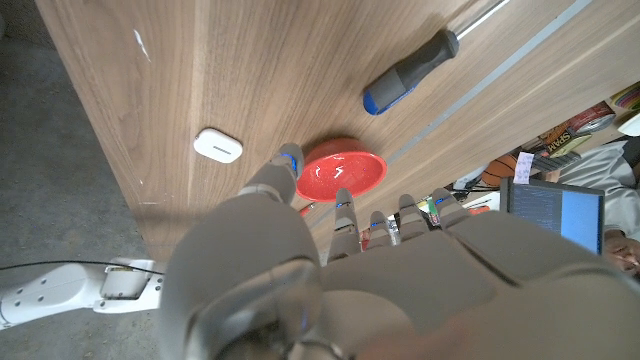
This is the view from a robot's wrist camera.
The distance between the camera and the spot at pixel (551, 98) comes out to 36.0 centimetres.
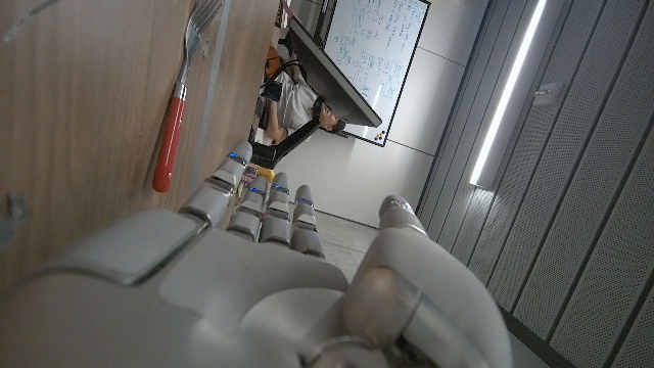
The distance between the camera and the spot at pixel (370, 224) comes out to 245.0 centimetres.
